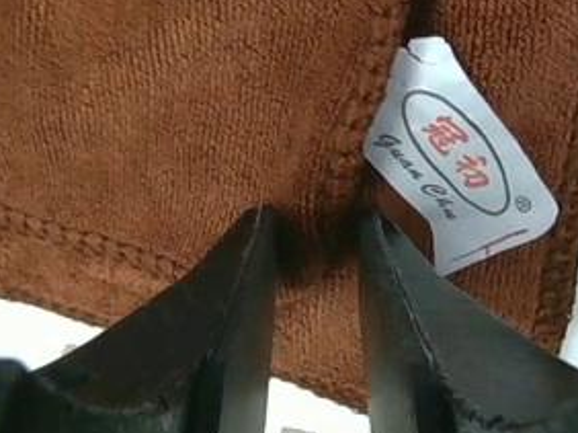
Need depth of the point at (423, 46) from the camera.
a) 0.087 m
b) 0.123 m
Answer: b)
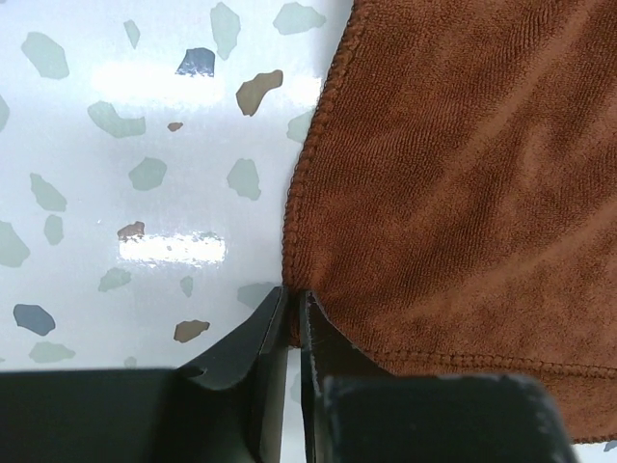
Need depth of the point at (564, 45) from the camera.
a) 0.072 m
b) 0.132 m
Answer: b)
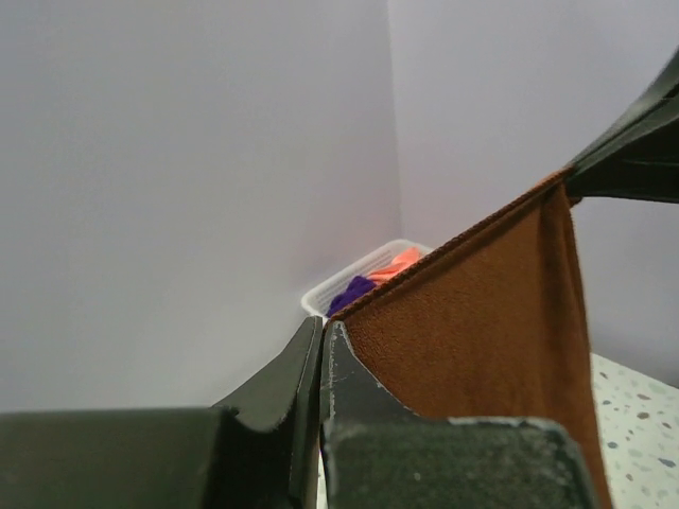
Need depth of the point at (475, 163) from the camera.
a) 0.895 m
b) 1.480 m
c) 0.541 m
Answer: a)
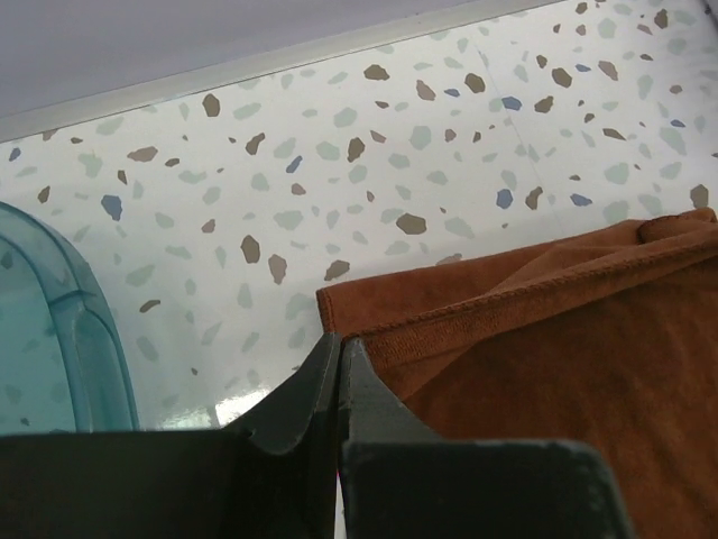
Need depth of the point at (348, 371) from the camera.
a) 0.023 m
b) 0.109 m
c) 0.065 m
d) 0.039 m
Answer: b)
